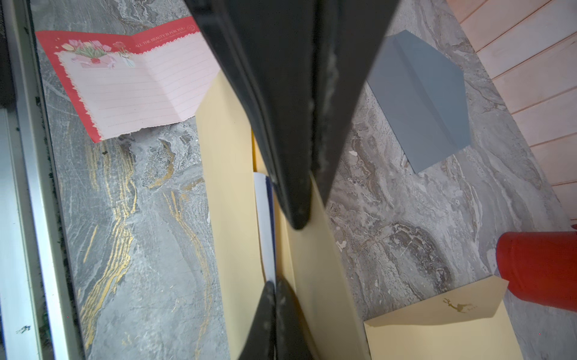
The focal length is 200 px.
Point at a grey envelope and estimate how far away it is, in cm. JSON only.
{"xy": [415, 80], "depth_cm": 35.8}
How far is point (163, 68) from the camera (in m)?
0.25
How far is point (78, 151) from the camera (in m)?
0.21
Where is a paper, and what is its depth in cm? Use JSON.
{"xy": [137, 81], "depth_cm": 23.4}
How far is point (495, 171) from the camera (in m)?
0.35
